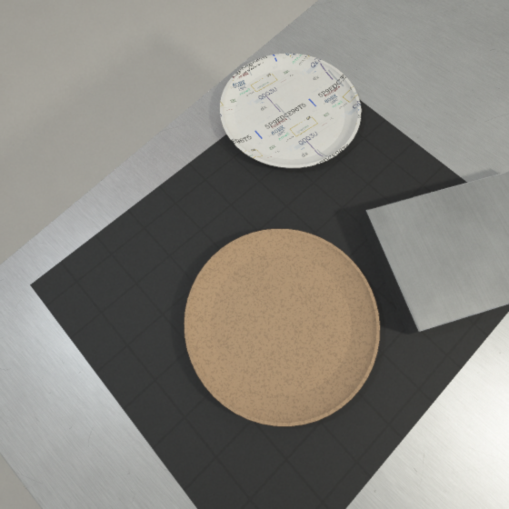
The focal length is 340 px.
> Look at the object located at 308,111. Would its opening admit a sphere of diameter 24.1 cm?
No.
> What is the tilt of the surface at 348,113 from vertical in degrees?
66 deg.
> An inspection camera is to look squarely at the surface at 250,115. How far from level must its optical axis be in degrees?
90 deg.
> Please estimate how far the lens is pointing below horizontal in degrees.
71 deg.
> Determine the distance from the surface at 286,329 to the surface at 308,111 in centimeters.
20.7 cm.
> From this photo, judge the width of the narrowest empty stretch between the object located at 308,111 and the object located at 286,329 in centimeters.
5.9 cm.
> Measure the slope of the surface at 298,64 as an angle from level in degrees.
29 deg.
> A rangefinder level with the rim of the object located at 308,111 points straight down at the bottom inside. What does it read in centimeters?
0.7 cm.
